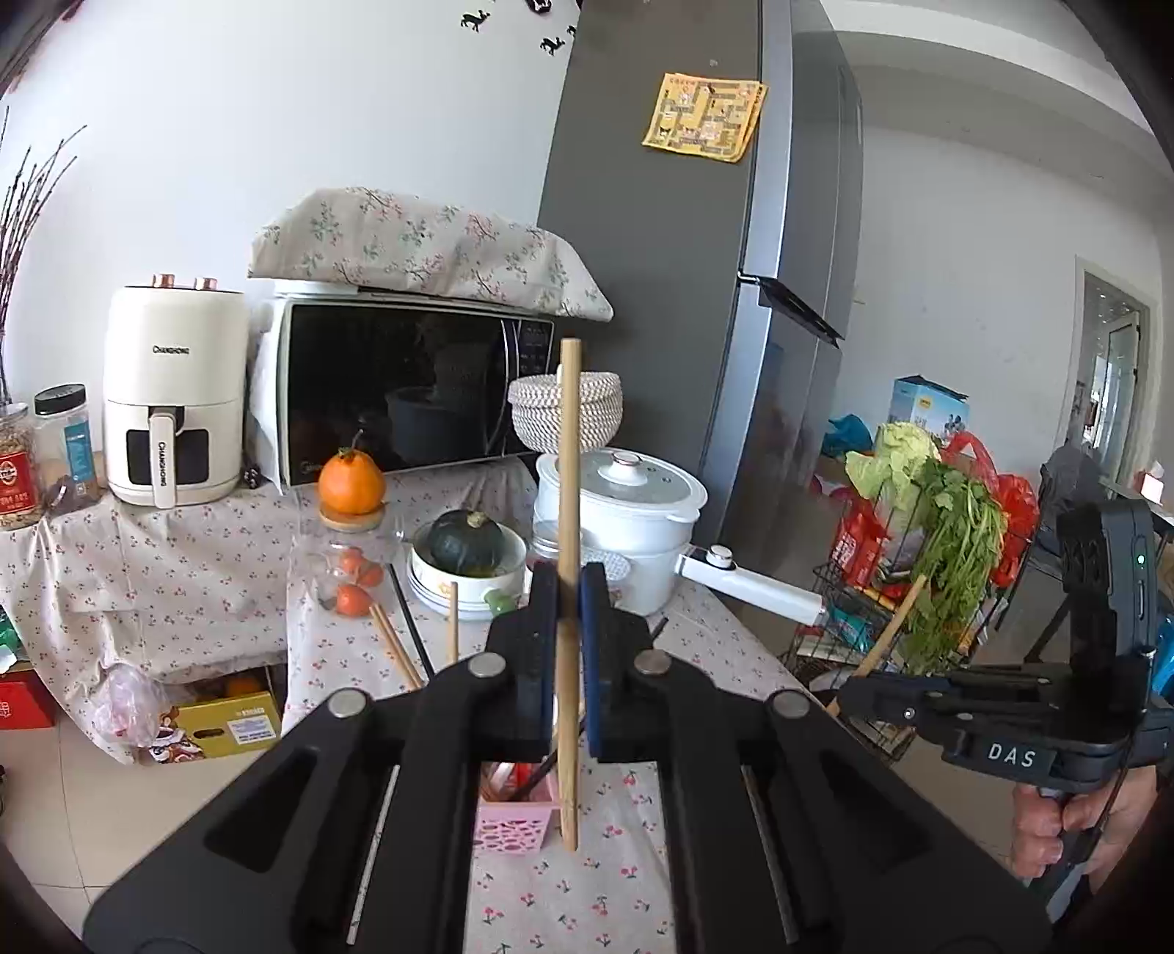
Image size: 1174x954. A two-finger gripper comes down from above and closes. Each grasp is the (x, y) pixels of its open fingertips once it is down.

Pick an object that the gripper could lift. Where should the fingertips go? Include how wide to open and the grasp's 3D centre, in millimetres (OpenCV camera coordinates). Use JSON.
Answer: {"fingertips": [[376, 663], [409, 641]], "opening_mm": 30, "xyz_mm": [-112, 122, 257]}

